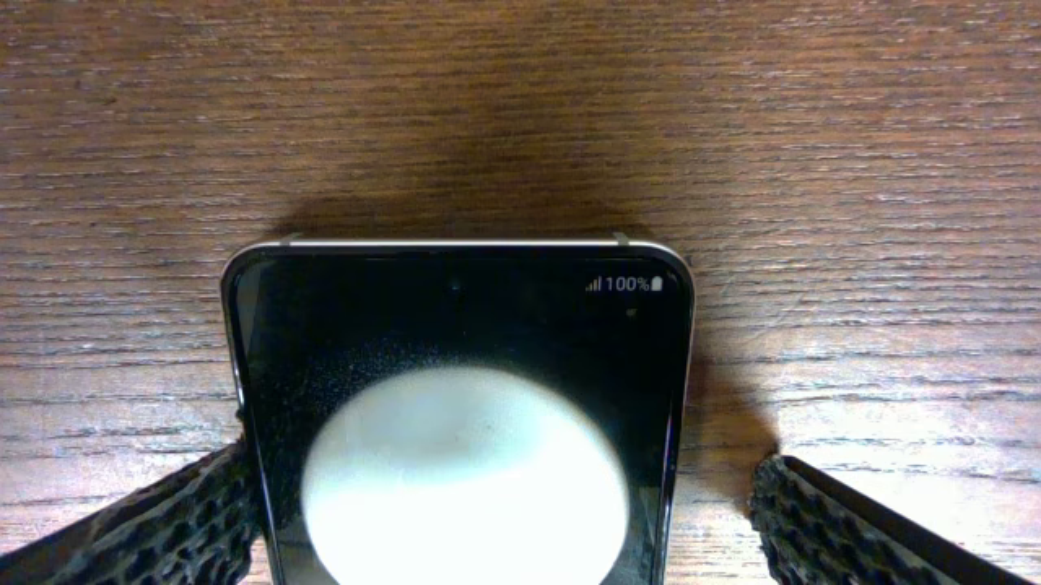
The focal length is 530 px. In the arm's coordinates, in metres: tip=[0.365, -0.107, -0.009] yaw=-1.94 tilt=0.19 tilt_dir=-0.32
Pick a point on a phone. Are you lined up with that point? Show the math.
Phone: at (461, 368)
Going straight down, the gripper lands at: (516, 480)
Error right in the image ≈ -0.008 m
Error up in the image ≈ 0.025 m
Image right, in the arm's axes = (cos(yaw), sin(yaw)) = (cos(-1.94), sin(-1.94)) = (-0.361, -0.933)
Image up, in the arm's axes = (-sin(yaw), cos(yaw)) = (0.933, -0.361)
Move = error right × image right + error up × image up = -0.008 × (-0.361, -0.933) + 0.025 × (0.933, -0.361) = (0.026, -0.002) m
Goal = tip + move = (0.365, -0.107) + (0.026, -0.002) = (0.391, -0.109) m
Length of the move = √(0.026² + (-0.002)²) = 0.026 m
Lined up (within 0.02 m)? 0.026 ≥ 0.02, so no
